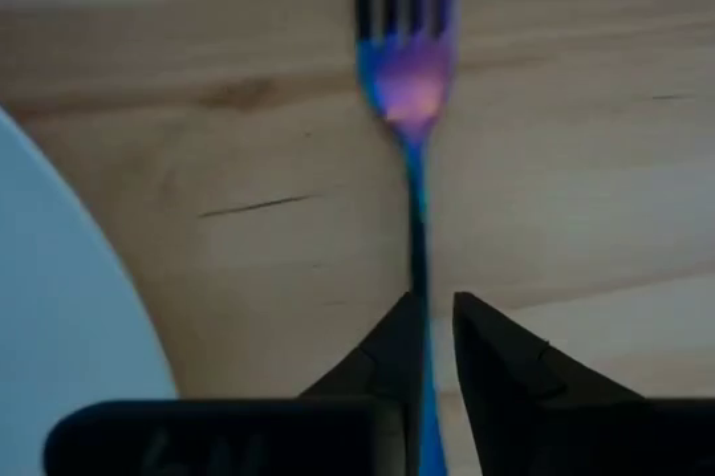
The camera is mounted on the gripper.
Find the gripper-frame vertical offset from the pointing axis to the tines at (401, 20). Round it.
up: 3 inches
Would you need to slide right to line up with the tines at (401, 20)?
no
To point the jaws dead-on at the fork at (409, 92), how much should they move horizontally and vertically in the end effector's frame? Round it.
left: 0 inches, up: 2 inches
